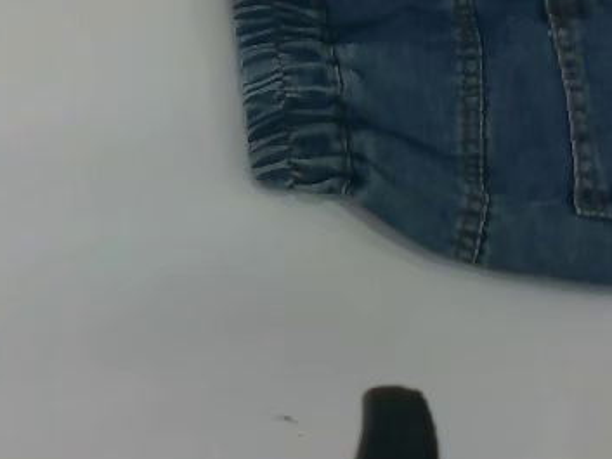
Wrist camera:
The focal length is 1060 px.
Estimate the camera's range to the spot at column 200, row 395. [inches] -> 16.4
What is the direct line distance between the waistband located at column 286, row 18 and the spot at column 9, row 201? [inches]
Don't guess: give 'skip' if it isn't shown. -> 5.8
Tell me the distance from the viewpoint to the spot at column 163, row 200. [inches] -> 18.3
